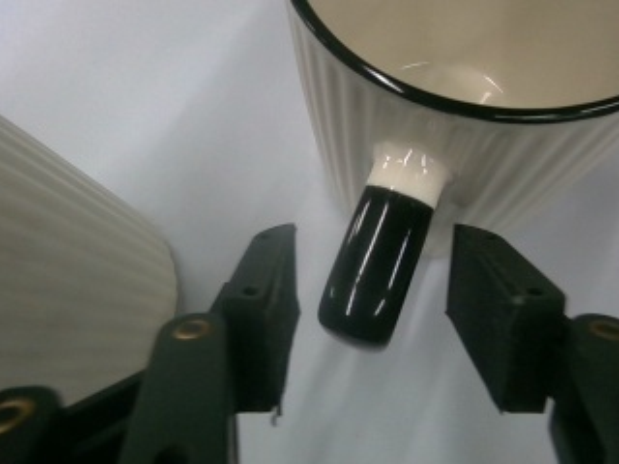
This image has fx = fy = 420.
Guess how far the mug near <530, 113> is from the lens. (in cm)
6 cm
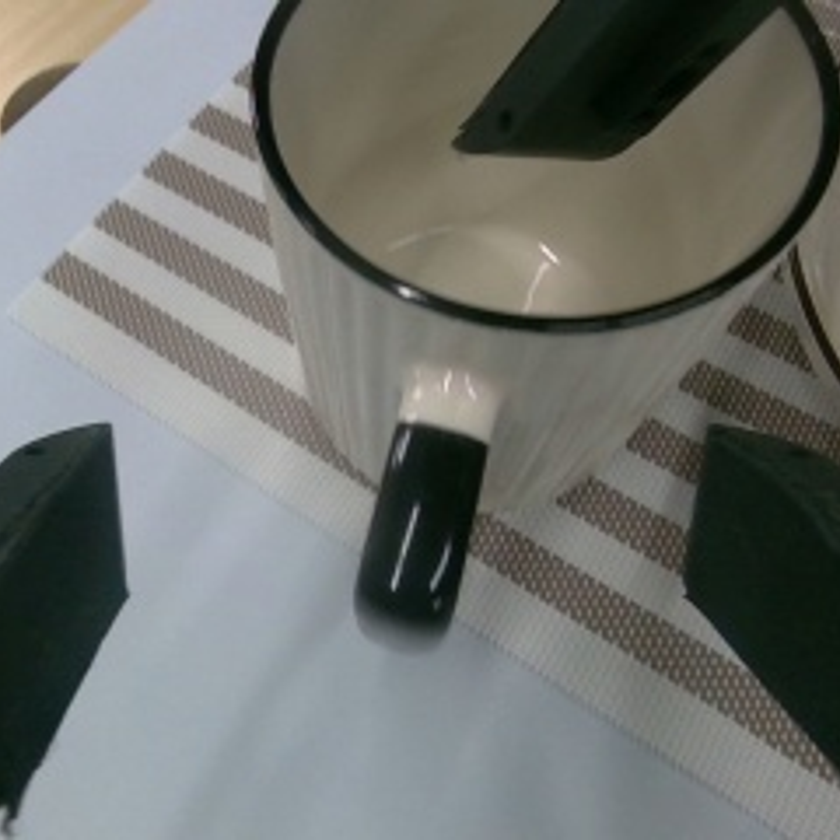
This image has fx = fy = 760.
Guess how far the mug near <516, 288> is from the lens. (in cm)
21 cm
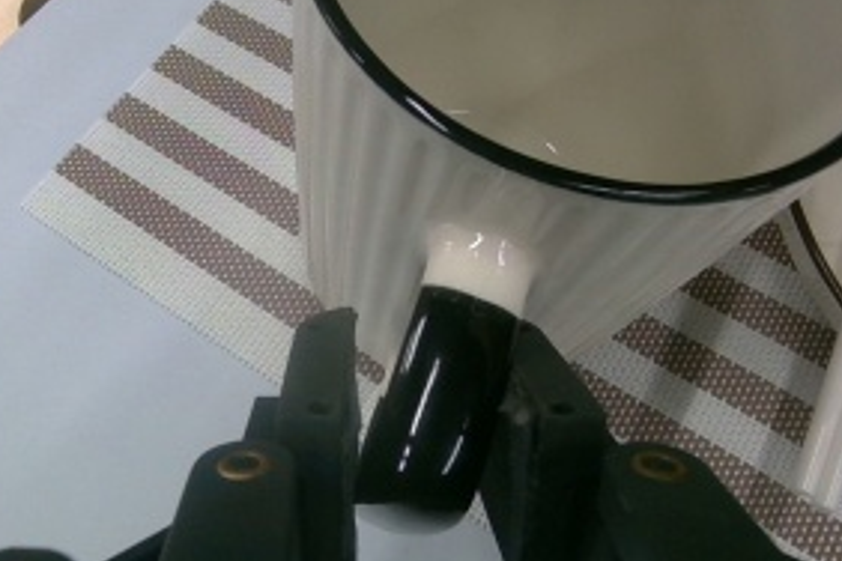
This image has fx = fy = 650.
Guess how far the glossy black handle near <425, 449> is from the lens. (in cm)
7 cm
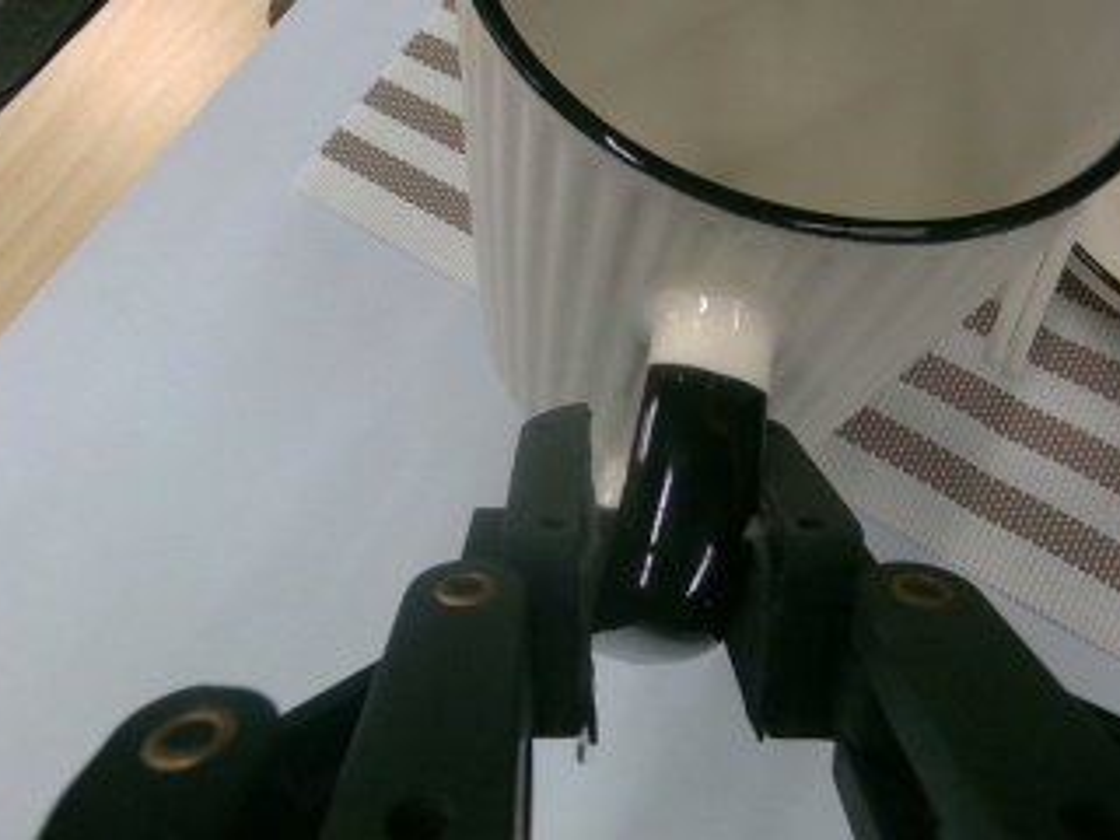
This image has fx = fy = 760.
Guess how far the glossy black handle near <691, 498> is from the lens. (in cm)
7 cm
